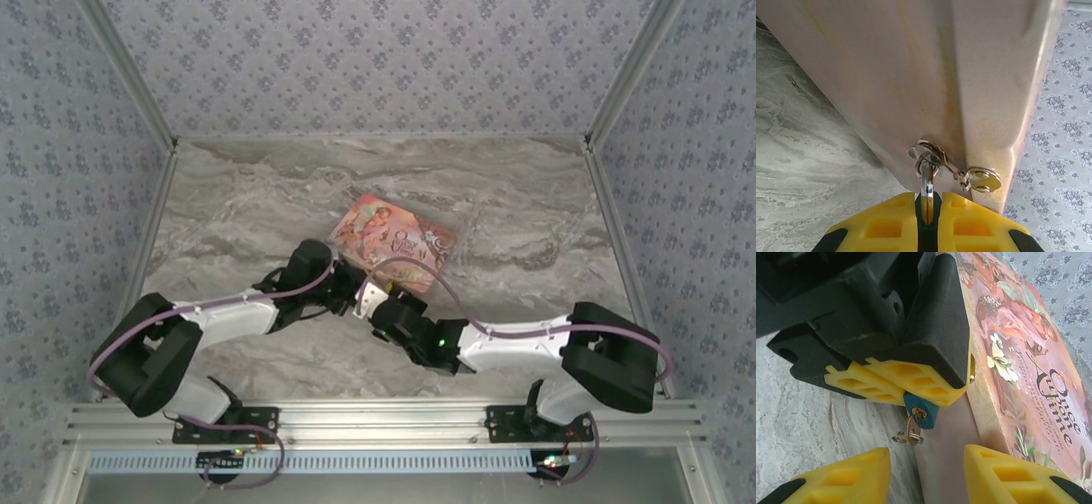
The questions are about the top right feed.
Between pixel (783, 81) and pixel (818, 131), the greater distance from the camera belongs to pixel (818, 131).
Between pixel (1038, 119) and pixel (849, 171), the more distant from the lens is pixel (1038, 119).
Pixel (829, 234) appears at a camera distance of 6.1 centimetres.
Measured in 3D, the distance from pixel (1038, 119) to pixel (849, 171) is 61.3 centimetres.
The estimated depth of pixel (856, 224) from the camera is 6.7 centimetres.
